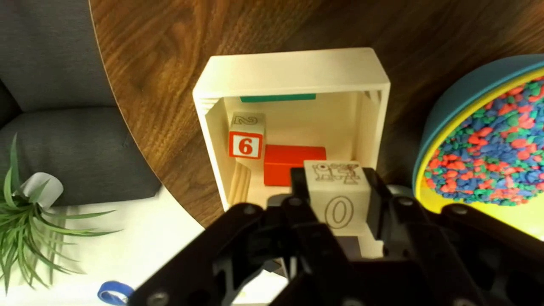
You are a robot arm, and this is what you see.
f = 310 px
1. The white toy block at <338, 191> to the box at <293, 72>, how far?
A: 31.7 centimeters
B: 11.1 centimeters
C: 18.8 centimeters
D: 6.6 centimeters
B
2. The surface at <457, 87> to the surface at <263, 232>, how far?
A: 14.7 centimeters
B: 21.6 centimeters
B
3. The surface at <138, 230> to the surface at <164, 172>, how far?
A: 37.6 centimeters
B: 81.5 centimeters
B
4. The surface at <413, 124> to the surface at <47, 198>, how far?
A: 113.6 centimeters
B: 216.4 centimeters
A
